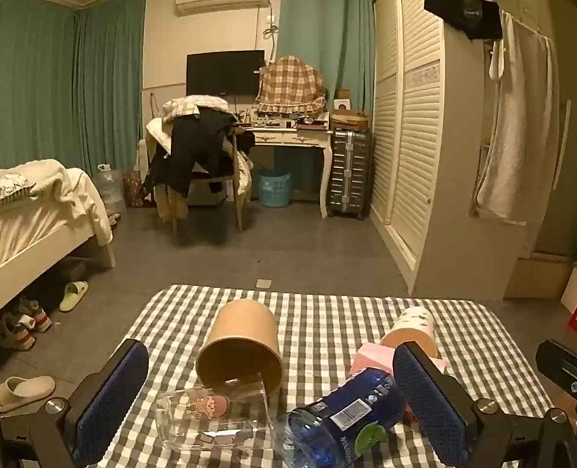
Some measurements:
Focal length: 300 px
What depth would a depth sensor at the camera report for the surface at column 371, row 364? Roughly is fine. 1 ft
Is the surface at column 382, row 58 nearer than 16 ft to the camera or not? yes
What's the camera depth reading for the surface at column 297, row 127? Roughly is fine. 7 ft
camera-to-surface at column 27, row 137 minus camera-to-surface at column 484, row 291? Roughly is fine. 2 ft
Along the viewing direction, how far away is the surface at column 479, row 229? Roughly is fine. 4 ft
The surface at column 297, row 127 from the surface at column 479, row 229, distance? Roughly is fine. 5 ft
How far apart, point to point, are the surface at column 297, row 450 and the surface at column 484, row 291? Roughly is fine. 5 ft
How far would I have to move to get from the surface at column 371, row 364 to the surface at column 27, row 137 in a straight line? Roughly is fine. 11 ft
